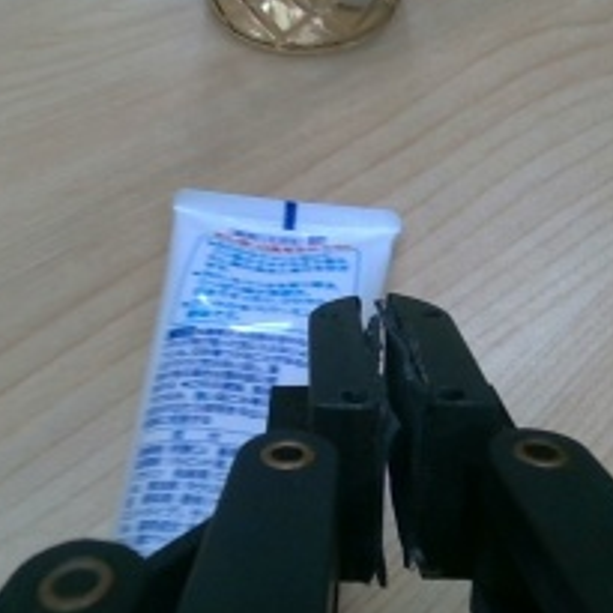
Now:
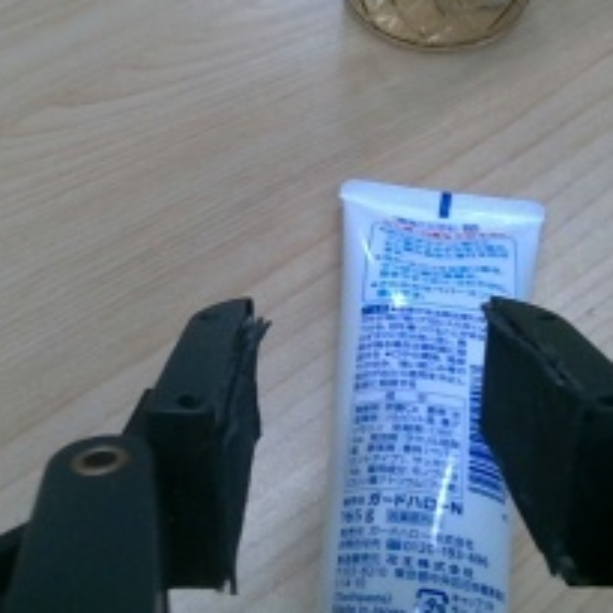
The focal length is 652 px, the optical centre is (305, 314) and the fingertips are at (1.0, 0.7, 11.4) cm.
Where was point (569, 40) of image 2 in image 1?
[444, 42]
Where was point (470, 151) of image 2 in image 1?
[329, 158]
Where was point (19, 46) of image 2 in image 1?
out of view
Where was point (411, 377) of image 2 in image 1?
[206, 412]
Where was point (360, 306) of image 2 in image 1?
[166, 329]
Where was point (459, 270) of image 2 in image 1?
[288, 286]
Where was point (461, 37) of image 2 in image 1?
[324, 38]
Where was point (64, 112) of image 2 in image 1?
out of view
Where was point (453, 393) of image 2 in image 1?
[251, 429]
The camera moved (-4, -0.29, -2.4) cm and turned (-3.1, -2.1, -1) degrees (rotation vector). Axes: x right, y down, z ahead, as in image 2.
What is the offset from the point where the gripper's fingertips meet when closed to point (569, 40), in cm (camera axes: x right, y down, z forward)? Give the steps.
Same point in image 1: (444, 42)
Lens distortion: small
Corrected for the turn = (444, 42) rotated by (3.1, 2.1, 1) degrees = (478, 0)
Parallax in x = 478 - 569 = -91 px
Pixels from centre = 478 - 305 = 173 px
Depth = (focal length · move right - pixels from centre · move ahead) / parallax = (652 · (-4) - 173 · (-2.4)) / (-91) = (-2608 - (-415.2)) / (-91) = -2192.8 / (-91) = 24.1 cm
Right of the camera ≈ 9.9 cm
Down from the camera ≈ -10.3 cm
From the fingertips = (right, down, depth) - fingertips = (9.9, -10.3, 24.1) - (1.0, 0.7, 11.4) = (8.9, -11.0, 12.7) cm
Is that point where the fingertips would close? no
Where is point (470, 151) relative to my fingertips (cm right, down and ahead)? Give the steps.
Same point in image 1: (329, 158)
Lens distortion: small
Corrected for the turn = (329, 158) rotated by (3.1, 2.1, 1) degrees = (357, 120)
Parallax in x = 357 - 470 = -113 px
Pixels from centre = 357 - 305 = 52 px
Depth = (focal length · move right - pixels from centre · move ahead) / parallax = (652 · (-4) - 52 · (-2.4)) / (-113) = (-2608 - (-124.8)) / (-113) = -2483.2 / (-113) = 22.0 cm
Right of the camera = (x - centre x) · depth / focal length = (470 - 305) · 22.0 / 652 = 5.6 cm
Down from the camera = (y - centre y) · depth / focal length = (151 - 314) · 22.0 / 652 = -5.5 cm
From the fingertips = (right, down, depth) - fingertips = (5.6, -5.5, 22.0) - (1.0, 0.7, 11.4) = (4.6, -6.2, 10.6) cm
Is that point where the fingertips would close? no
